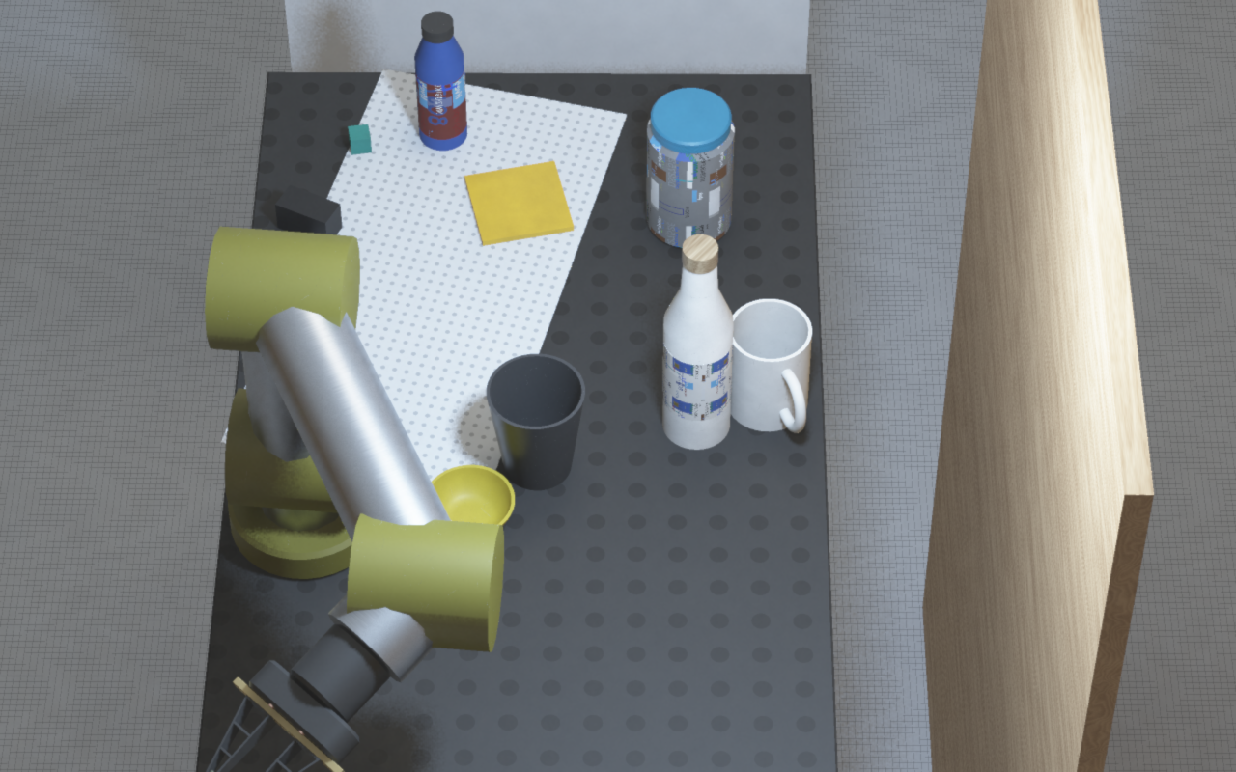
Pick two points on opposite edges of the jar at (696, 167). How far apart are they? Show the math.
Real span ≈ 7.7 cm
Edge pixels: (647, 167), (732, 167)
Apparent span = 732 - 647 = 85 px
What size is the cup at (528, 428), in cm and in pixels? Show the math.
Real span ≈ 11.7 cm
Edge pixels: (518, 485), (542, 354)
Apparent span = √((542 - 518)² + (485 - 354)²) = 133 px
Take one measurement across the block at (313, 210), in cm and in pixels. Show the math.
Real span ≈ 6.1 cm
Edge pixels: (275, 207), (339, 212)
Apparent span = √((339 - 275)² + (212 - 207)²) = 64 px
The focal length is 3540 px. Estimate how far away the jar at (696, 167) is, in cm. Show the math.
Distance from the camera = focal length · real span / apparent span = 3540 · 7.7 / 85 = 320.7 cm
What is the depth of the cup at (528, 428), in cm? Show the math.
Distance from the camera = focal length · real span / apparent span = 3540 · 11.7 / 133 = 311.4 cm
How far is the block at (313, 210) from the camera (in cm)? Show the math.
Distance from the camera = focal length · real span / apparent span = 3540 · 6.1 / 64 = 337.4 cm
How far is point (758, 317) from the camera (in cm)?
311.9
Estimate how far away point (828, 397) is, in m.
4.303
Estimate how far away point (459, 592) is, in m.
2.690
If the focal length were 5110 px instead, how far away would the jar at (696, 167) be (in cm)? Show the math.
Distance from the camera = focal length · real span / apparent span = 5110 · 7.7 / 85 = 462.9 cm
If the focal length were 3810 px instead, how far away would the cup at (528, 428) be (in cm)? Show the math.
Distance from the camera = focal length · real span / apparent span = 3810 · 11.7 / 133 = 335.2 cm
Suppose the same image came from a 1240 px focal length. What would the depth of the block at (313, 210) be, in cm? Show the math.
Distance from the camera = focal length · real span / apparent span = 1240 · 6.1 / 64 = 118.2 cm
